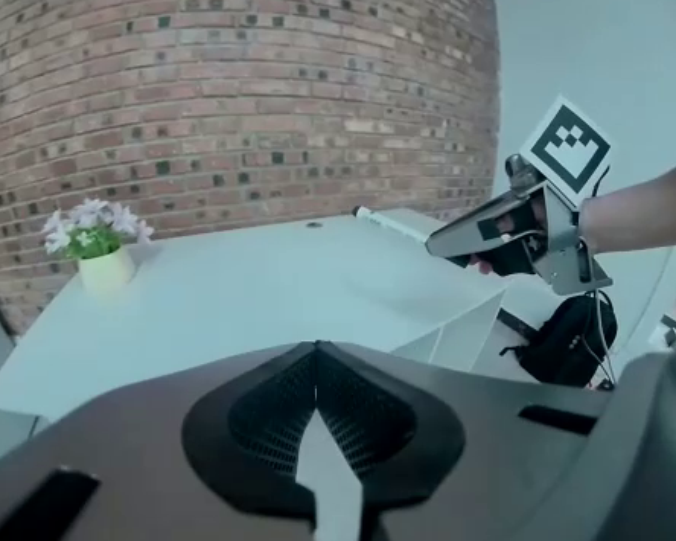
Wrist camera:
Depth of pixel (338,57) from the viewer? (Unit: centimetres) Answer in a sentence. Pixel (338,57) has a depth from the camera of 60.8 centimetres.
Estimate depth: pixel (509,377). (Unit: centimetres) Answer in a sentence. Pixel (509,377) appears at a camera distance of 108.1 centimetres.
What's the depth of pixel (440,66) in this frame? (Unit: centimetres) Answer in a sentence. Looking through the camera, pixel (440,66) is about 77.7 centimetres away.
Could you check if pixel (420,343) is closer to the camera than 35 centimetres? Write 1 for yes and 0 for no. 0
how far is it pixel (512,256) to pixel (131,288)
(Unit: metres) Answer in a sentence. The direct distance between pixel (512,256) and pixel (131,288) works out to 0.679 metres.
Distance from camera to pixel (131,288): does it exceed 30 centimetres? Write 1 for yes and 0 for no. 1
